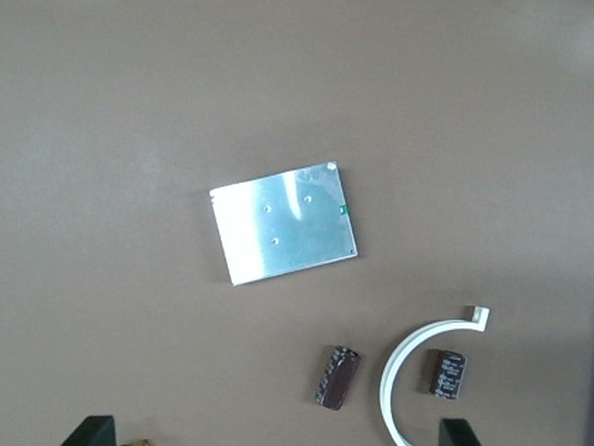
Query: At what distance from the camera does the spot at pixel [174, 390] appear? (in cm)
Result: ~58.7 centimetres
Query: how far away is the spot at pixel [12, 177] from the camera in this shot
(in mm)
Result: ~586 millimetres
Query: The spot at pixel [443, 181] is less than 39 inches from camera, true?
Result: yes
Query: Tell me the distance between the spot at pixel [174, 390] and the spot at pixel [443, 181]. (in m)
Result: ~0.368 metres
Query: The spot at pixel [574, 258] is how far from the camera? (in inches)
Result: ~23.6 inches
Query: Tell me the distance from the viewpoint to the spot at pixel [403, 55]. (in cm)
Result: ~59.9 centimetres
